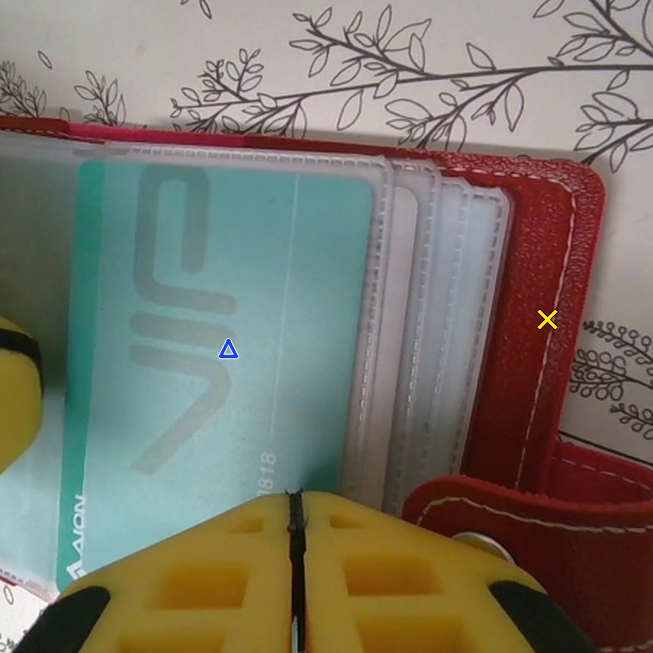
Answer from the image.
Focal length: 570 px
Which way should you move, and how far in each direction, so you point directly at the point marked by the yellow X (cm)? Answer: Right 3.7 cm; up 3.4 cm.
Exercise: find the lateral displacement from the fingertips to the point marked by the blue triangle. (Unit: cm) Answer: Left 1.1 cm.
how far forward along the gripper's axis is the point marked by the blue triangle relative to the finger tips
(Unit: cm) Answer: Roughly 1.3 cm.
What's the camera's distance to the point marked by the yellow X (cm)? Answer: Roughly 8.3 cm.
